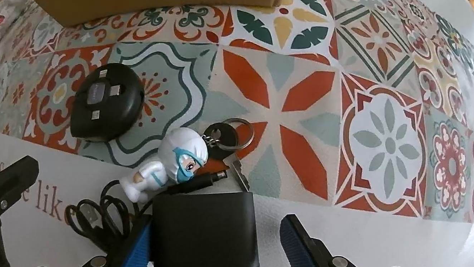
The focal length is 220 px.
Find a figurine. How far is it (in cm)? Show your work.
Position in the image: (181, 152)
Edges: (132, 201), (200, 135)
Size in pixels = √((200 − 132)² + (201 − 135)²) = 95 px
True size ≈ 5.0 cm
Depth = focal length × true size / size in pixels = 220 × 5.0 / 95 = 11.6 cm
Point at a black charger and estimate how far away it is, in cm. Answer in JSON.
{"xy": [201, 235], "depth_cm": 9.9}
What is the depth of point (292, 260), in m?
0.098
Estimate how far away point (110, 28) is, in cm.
16.3
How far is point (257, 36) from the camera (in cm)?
14.6
